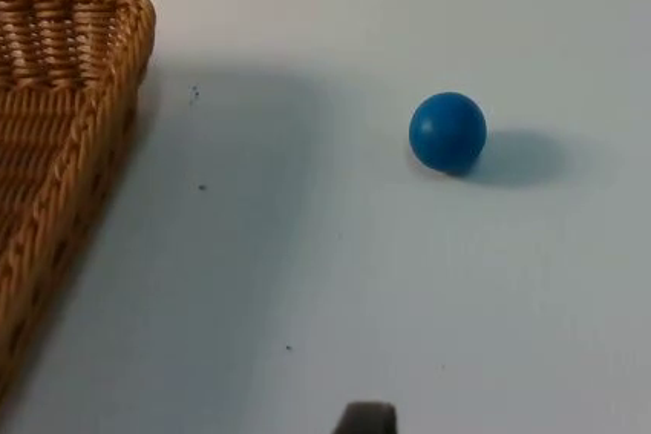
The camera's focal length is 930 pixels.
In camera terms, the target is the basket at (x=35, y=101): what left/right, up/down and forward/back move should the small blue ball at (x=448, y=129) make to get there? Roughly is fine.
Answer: left by 0.24 meters, up by 0.02 meters and forward by 0.06 meters
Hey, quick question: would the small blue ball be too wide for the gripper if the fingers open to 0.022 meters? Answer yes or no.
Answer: yes
